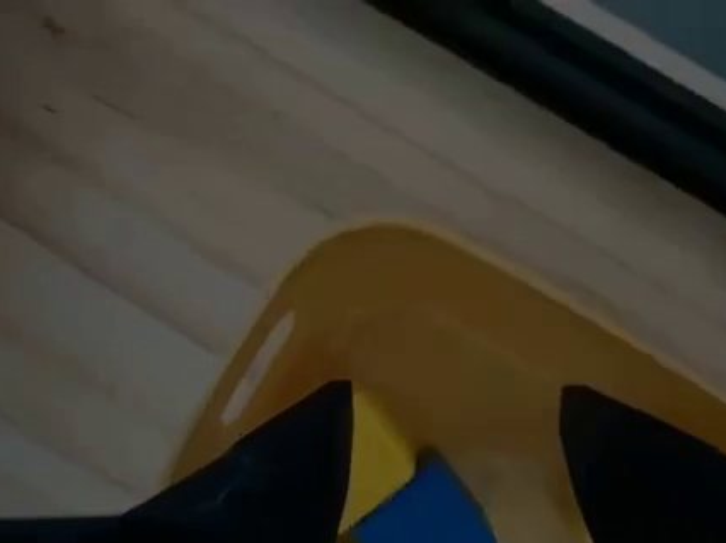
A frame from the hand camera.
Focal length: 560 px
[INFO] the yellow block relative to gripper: 1.9 cm left, 4.0 cm down, 3.3 cm forward.
